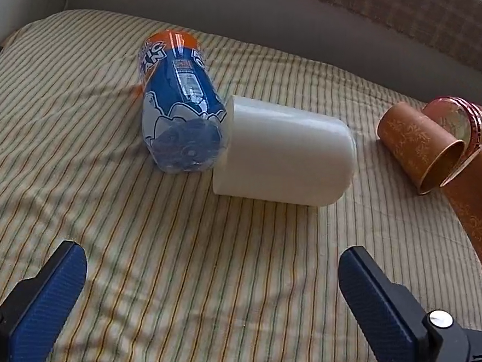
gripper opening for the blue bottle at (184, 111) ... 6 cm
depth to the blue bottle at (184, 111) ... 22 cm
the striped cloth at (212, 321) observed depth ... 19 cm
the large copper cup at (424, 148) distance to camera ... 27 cm
